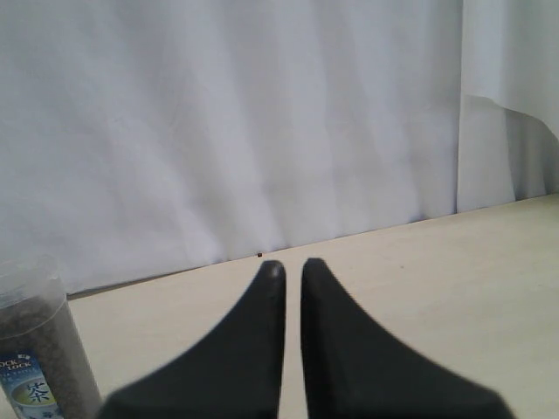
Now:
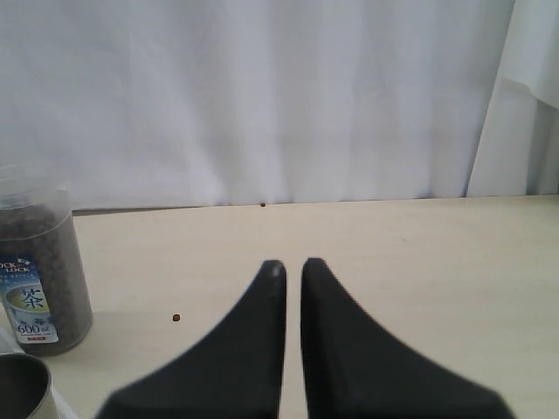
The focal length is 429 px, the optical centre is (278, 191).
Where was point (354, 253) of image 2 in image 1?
[355, 289]
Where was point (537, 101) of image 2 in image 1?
[505, 111]
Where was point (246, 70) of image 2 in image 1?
[221, 129]
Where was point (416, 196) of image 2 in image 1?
[408, 221]
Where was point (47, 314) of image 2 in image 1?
[54, 406]
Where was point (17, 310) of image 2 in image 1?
[24, 406]
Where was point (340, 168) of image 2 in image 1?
[328, 205]
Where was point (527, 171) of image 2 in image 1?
[511, 178]
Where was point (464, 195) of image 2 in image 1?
[455, 212]
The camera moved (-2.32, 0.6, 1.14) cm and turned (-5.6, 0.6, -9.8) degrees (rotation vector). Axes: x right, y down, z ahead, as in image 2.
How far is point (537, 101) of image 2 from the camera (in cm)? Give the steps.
Same point in image 1: (505, 111)
Lens distortion: small
With the camera's turn undone = (505, 111) rotated by (5.6, -0.6, 9.8) degrees = (518, 108)
Parallax in x = 518 - 537 = -19 px
Pixels from centre = 518 - 278 = 240 px
Depth = (focal length · move right - pixels from centre · move ahead) / parallax = (429 · (-2.32) - 240 · 1.14) / (-19) = (-995.28 - 273.6) / (-19) = -1268.88 / (-19) = 66.8 cm
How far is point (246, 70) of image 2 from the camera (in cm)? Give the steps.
Same point in image 1: (221, 129)
Lens distortion: small
With the camera's turn undone = (221, 129) rotated by (5.6, -0.6, 9.8) degrees = (231, 76)
Parallax in x = 231 - 246 = -15 px
Pixels from centre = 231 - 278 = -47 px
Depth = (focal length · move right - pixels from centre · move ahead) / parallax = (429 · (-2.32) - (-47) · 1.14) / (-15) = (-995.28 - (-53.58)) / (-15) = -941.7 / (-15) = 62.8 cm
